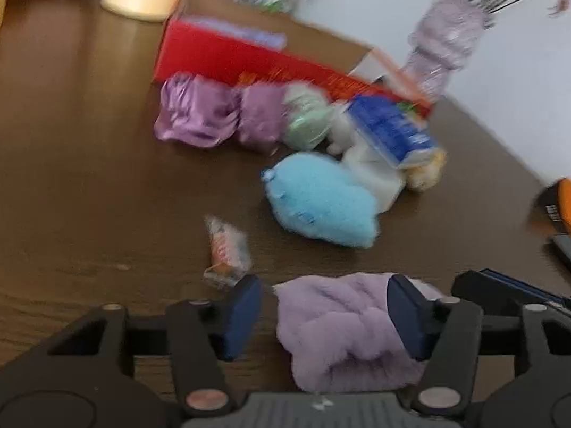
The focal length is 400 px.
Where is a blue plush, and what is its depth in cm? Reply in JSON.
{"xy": [317, 200], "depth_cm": 26.9}
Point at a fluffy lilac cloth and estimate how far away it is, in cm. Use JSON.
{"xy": [341, 337], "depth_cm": 16.4}
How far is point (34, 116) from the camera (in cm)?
24.4
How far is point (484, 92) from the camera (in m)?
0.935
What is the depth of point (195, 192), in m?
0.267
